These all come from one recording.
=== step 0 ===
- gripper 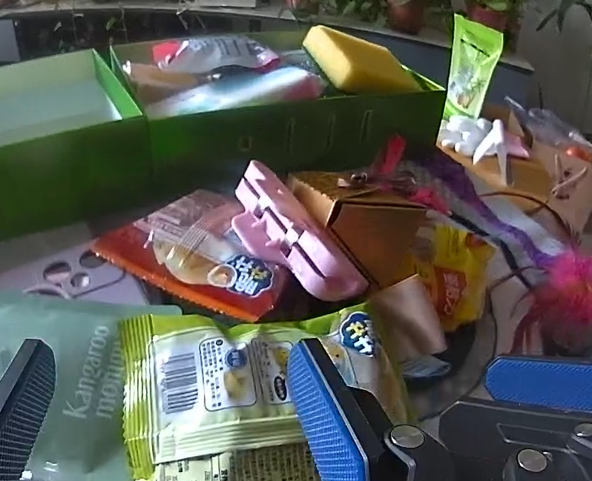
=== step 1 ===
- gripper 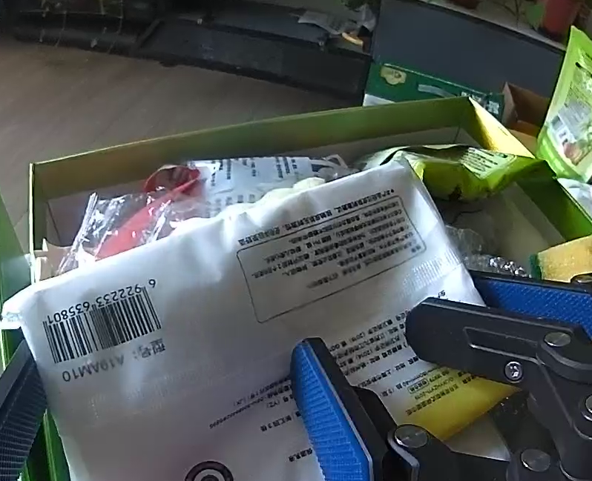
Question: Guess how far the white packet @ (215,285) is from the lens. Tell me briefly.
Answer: The depth is 11.4 cm.

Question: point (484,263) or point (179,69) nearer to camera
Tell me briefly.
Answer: Point (484,263) is the nearer one.

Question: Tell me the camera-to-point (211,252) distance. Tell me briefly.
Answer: I'd estimate 11.7 cm.

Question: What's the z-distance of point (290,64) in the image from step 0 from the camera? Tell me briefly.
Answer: Approximately 35.1 cm.

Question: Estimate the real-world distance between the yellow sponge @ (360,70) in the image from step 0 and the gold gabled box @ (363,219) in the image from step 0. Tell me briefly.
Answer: I get 17.9 cm.

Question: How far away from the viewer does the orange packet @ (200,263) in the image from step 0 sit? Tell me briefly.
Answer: 21.3 cm, roughly.

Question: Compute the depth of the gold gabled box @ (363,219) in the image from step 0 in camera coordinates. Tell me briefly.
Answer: Somewhere near 21.9 cm.

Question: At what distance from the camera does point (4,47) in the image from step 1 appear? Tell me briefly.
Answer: Roughly 149.7 cm from the viewpoint.

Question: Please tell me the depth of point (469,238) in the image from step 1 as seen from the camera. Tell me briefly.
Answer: I'd say 18.2 cm.

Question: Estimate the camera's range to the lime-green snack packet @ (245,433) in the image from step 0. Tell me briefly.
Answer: Estimated at 13.9 cm.

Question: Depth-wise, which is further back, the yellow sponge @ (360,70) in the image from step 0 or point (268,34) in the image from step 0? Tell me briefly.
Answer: Point (268,34) in the image from step 0, it's more distant.

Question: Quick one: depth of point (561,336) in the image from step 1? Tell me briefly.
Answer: Its depth is about 9.6 cm.

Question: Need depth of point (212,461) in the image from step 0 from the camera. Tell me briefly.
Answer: Approximately 13.3 cm.

